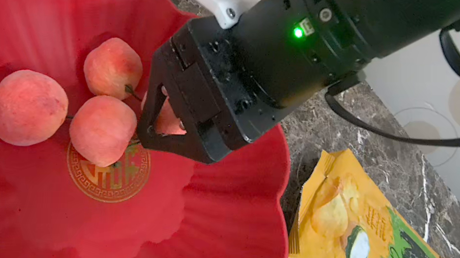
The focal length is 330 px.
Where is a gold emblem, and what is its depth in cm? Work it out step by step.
Pixel: (108, 180)
Edge pixels: (70, 174), (149, 172)
Apparent size = √((149 − 70)² + (174 − 172)²) = 79 px
Physical size ≈ 5.5 cm
Depth = focal length × physical size / apparent size = 330 × 5.5 / 79 = 23.0 cm
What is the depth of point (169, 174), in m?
0.255
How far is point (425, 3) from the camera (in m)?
0.128
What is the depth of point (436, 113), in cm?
53.5
